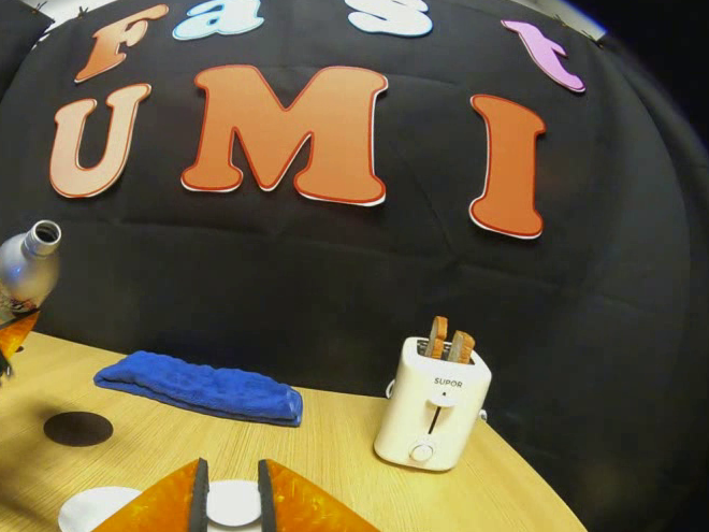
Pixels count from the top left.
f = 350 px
distant one of the white teacup lid at (x=232, y=503), the surface at (x=394, y=266): surface at (x=394, y=266)
distant one of the surface at (x=135, y=485), the surface at (x=458, y=392): surface at (x=458, y=392)
distant one of the surface at (x=416, y=402), the surface at (x=479, y=134): surface at (x=479, y=134)
